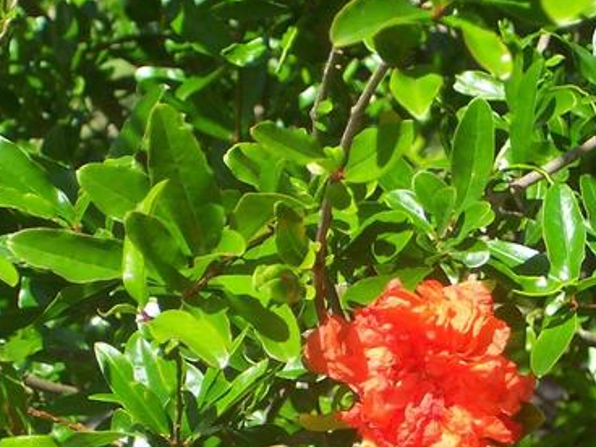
Query: Before I do anything, I need to know how wide the red-orange pomegranate flower @ (428, 378) is.
1. 9.4 cm
2. 20.8 cm
3. 6.3 cm
4. 14.0 cm
Result: 3
Query: Estimate depth: the red-orange pomegranate flower @ (428, 378).
1. 111.8 cm
2. 56.7 cm
3. 220.3 cm
Result: 2
